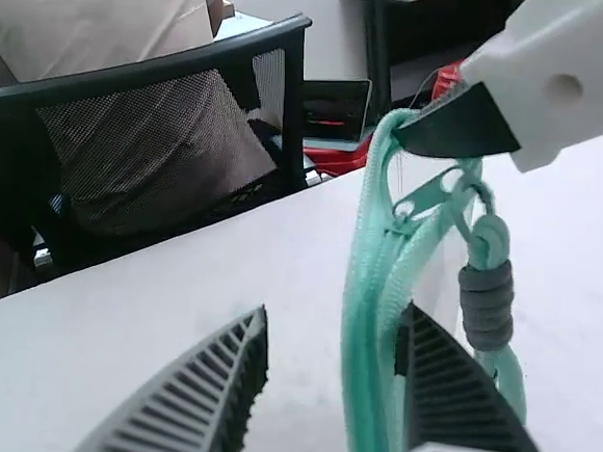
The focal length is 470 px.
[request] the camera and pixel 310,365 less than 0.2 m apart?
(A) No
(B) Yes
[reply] A
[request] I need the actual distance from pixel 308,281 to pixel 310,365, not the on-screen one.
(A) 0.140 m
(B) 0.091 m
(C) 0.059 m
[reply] B
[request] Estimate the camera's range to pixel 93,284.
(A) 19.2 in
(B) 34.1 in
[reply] A
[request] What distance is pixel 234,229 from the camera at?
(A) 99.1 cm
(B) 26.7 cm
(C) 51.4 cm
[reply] C
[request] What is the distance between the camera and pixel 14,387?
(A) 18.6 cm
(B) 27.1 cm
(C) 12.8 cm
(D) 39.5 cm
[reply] D
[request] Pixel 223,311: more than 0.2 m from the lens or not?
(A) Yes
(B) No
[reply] A
